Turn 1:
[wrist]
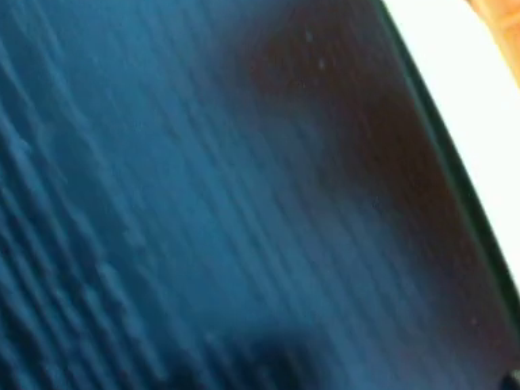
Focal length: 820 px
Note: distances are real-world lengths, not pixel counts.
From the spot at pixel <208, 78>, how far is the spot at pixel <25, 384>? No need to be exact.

~68 mm

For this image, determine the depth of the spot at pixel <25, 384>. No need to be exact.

~143 mm

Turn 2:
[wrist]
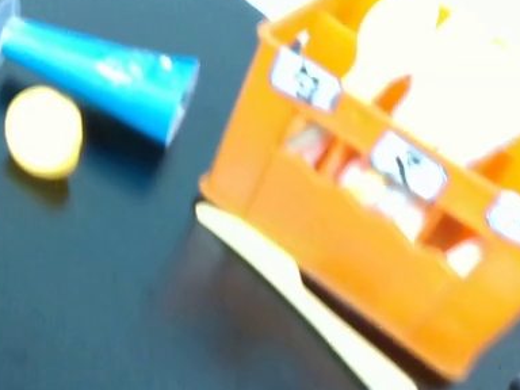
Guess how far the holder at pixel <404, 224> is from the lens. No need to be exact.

~456 mm

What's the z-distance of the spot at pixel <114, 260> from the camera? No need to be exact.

~470 mm

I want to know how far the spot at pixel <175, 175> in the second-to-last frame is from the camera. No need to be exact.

~159 mm

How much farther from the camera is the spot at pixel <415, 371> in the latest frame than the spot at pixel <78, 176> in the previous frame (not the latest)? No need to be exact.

341 mm

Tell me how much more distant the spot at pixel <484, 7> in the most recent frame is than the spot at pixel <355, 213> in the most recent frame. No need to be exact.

~173 mm

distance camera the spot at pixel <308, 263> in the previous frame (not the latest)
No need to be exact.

~169 mm

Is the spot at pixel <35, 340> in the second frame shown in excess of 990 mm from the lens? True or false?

false

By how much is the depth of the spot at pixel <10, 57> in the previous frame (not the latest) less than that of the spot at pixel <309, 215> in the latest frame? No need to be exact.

340 mm

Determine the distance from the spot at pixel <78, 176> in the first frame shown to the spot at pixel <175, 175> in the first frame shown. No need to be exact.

~19 mm

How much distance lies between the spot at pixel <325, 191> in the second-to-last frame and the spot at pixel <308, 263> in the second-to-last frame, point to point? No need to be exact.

~16 mm

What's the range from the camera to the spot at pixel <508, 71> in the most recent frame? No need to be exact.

~445 mm

